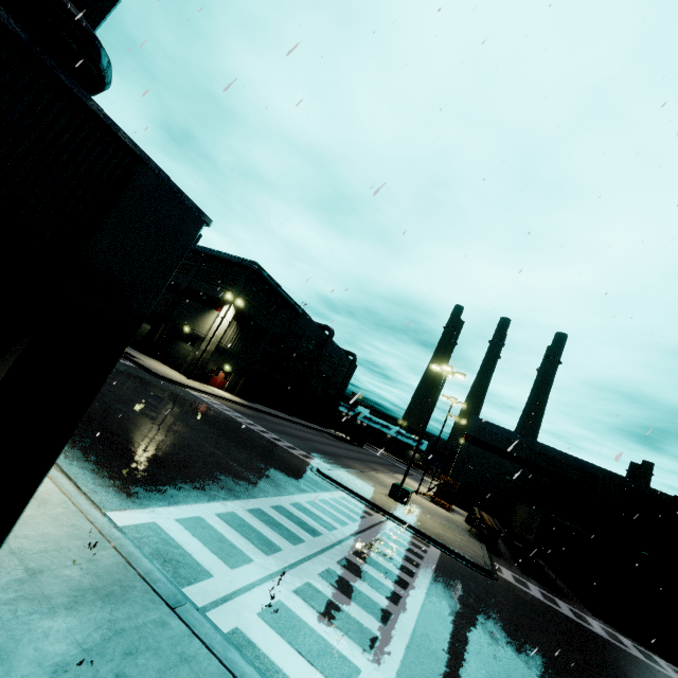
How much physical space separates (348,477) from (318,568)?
15.0 metres

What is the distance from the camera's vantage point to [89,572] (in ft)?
15.5

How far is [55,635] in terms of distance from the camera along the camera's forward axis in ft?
12.1

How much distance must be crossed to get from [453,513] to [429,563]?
21.4 metres

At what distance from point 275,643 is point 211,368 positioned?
35.6m

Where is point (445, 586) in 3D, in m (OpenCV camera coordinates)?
(3.79, 8.80, 12.06)

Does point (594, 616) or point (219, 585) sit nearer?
point (219, 585)

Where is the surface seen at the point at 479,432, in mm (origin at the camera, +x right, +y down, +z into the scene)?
(17533, 11711, 42344)

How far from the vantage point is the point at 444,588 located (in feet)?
38.7

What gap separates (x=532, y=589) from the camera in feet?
59.6

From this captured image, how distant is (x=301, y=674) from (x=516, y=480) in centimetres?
4172

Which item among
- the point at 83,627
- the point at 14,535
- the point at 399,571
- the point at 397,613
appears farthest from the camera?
the point at 399,571

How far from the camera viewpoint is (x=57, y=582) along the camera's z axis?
4.33 m

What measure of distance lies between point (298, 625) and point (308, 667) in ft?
2.96

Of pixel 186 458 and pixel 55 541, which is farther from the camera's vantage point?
pixel 186 458

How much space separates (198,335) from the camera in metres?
38.1

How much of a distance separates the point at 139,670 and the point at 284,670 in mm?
2308

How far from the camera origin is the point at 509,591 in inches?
610

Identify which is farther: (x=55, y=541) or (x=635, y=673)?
(x=635, y=673)

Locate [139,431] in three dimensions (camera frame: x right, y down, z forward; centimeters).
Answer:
(-735, 341, 1248)

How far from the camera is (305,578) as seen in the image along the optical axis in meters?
7.93

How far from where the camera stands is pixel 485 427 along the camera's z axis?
138ft

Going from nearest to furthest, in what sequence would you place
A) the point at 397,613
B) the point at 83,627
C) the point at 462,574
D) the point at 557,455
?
the point at 83,627 < the point at 397,613 < the point at 462,574 < the point at 557,455
